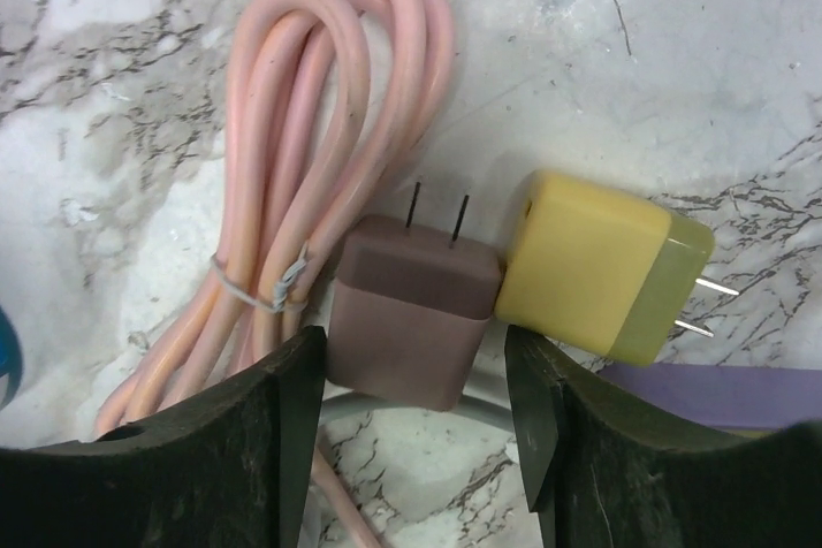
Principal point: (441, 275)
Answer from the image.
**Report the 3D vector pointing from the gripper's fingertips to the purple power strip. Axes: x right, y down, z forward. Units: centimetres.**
(9.7, 1.7, -0.6)

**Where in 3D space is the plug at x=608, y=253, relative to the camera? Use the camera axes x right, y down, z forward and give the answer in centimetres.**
(4.0, -0.5, 11.9)

